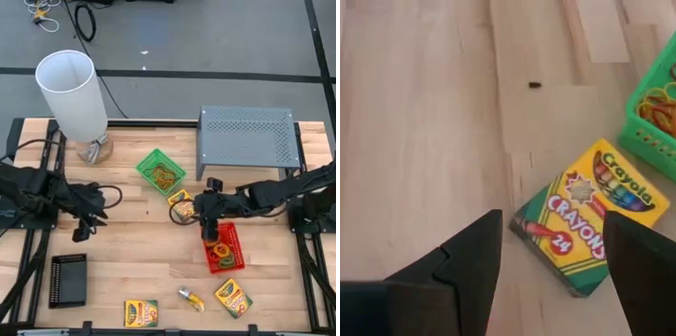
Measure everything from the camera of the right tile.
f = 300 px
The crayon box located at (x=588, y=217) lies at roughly 21.2 cm from the camera.
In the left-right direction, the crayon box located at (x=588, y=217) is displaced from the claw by 3.0 cm right.
